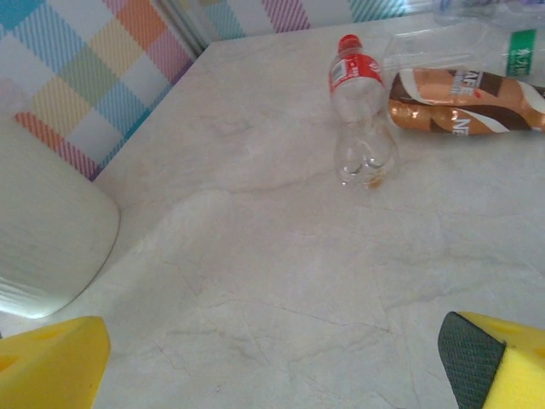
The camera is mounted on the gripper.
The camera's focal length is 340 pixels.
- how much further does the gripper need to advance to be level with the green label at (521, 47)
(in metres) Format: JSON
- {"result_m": 0.267}
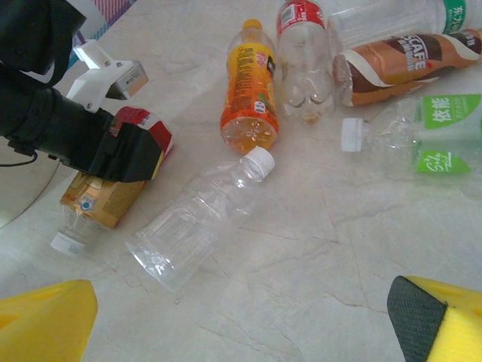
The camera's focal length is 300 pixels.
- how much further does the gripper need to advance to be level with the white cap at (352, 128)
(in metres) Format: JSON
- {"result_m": 0.200}
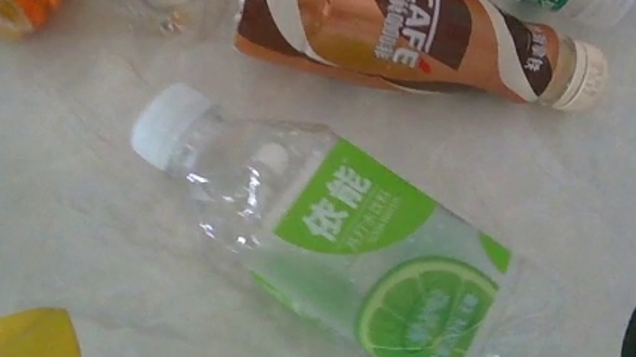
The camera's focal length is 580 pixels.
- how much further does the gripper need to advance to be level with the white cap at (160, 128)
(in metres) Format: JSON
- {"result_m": 0.119}
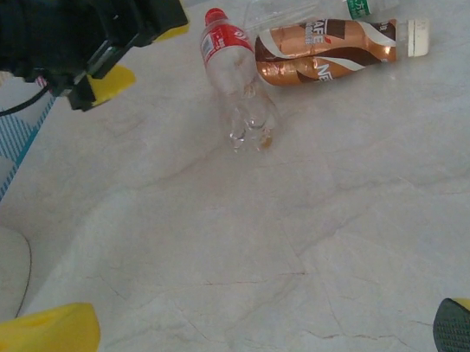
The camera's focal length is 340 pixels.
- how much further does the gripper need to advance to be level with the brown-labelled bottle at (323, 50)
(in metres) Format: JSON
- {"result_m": 0.279}
